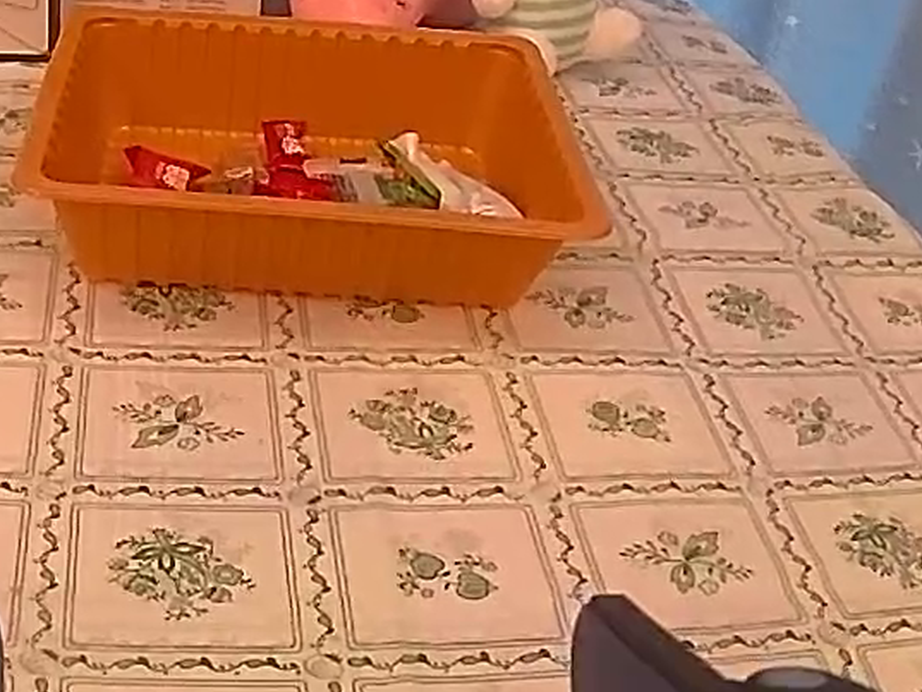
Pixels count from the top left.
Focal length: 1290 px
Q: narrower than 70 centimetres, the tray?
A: Yep
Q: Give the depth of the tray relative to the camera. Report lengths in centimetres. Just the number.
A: 74.0
